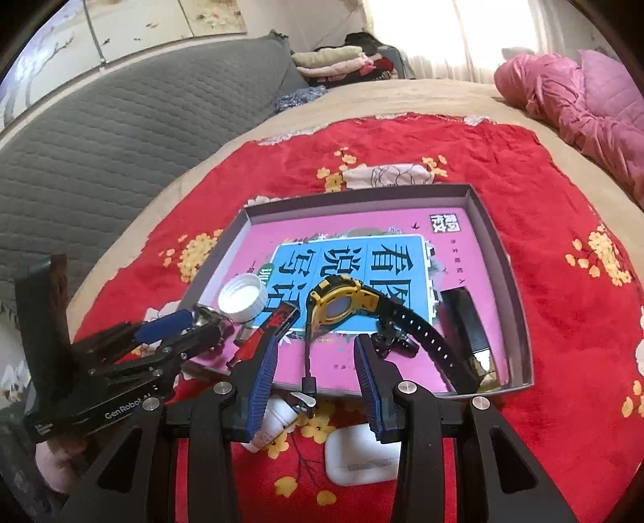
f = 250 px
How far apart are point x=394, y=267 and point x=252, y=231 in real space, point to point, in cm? Around 20.6 centimetres.
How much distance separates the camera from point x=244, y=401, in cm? Around 7.2 centimetres.
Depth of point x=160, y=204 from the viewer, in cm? Around 59.5 centimetres.
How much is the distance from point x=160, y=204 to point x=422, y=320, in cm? Around 72.1 centimetres.
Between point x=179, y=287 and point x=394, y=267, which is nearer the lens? Point x=394, y=267.
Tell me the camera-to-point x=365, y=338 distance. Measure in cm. Around 11.0 centimetres.
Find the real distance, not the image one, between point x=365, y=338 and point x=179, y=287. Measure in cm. Around 30.3 centimetres.
